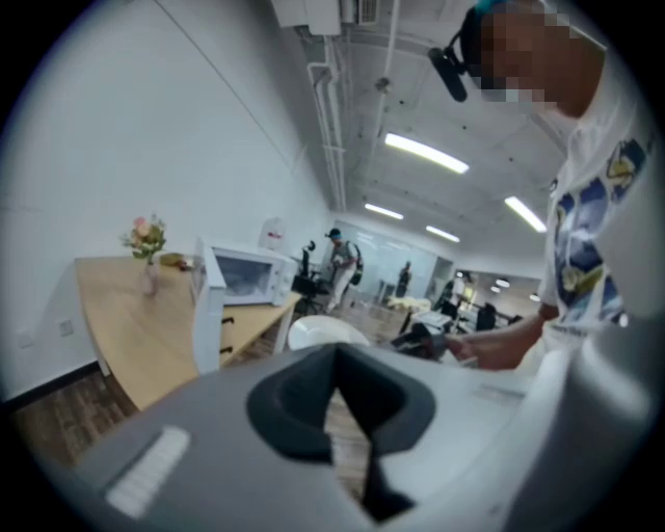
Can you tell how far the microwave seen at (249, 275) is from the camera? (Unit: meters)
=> Roughly 0.83 m.
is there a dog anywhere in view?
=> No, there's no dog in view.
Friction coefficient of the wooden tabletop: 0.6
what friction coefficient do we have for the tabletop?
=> 0.6
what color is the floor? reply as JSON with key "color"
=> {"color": "brown"}
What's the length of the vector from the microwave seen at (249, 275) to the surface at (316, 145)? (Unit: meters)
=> Roughly 2.90 m.
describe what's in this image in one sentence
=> A fisheye view of an office with a white microwave and a vase of flowers on wooden furniture, a person in a printed white shirt close on the right, and other people in the background.
